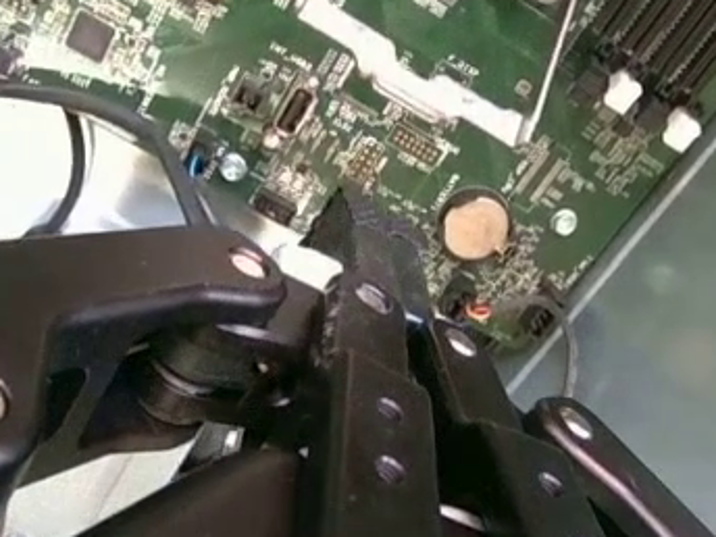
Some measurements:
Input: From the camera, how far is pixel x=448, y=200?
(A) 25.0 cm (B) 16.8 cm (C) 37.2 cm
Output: A
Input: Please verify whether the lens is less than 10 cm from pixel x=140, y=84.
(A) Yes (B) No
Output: B
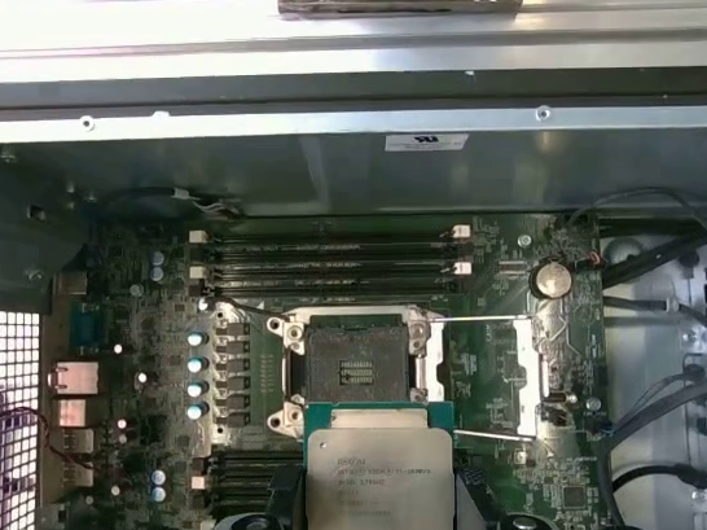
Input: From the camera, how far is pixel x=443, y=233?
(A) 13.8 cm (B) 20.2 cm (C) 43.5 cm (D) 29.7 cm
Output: D
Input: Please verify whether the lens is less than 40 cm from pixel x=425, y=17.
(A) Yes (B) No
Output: A
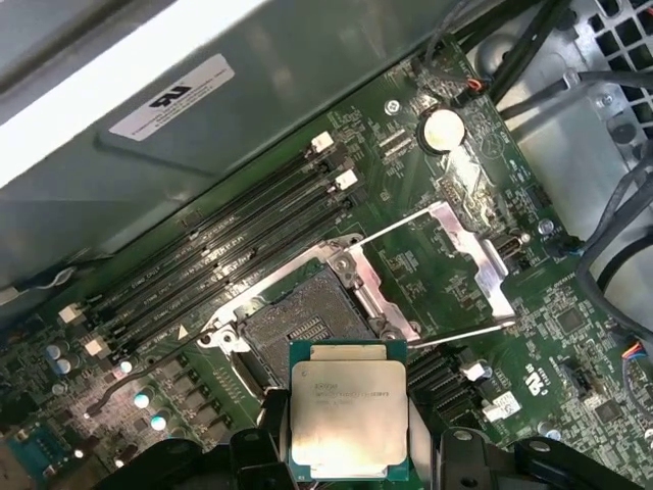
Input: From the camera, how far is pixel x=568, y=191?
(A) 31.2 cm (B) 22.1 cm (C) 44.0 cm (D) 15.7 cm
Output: B
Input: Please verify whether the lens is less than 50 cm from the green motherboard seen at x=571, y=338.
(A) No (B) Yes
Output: B
